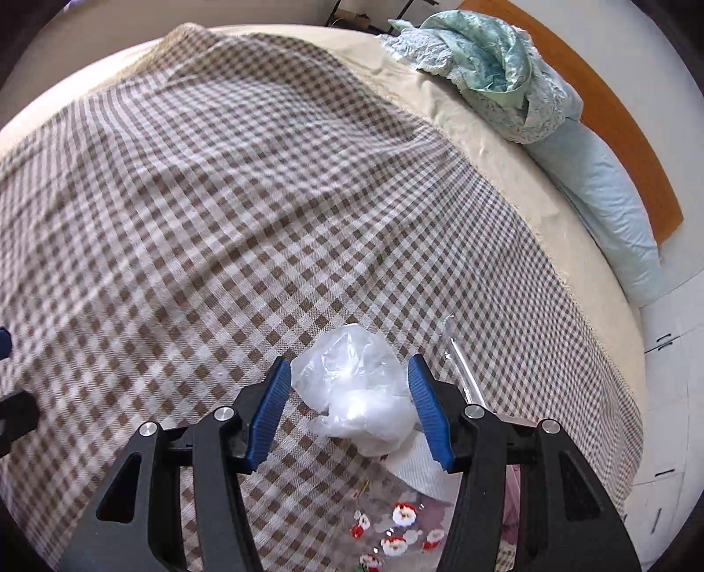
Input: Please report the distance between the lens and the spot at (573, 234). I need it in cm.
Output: 52.3
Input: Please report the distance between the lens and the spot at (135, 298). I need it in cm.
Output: 11.5
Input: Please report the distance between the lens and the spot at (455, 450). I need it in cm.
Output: 6.3
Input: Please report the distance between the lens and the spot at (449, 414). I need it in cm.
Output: 7.8
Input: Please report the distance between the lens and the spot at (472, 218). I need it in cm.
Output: 29.5
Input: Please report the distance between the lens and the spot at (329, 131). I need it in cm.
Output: 23.9
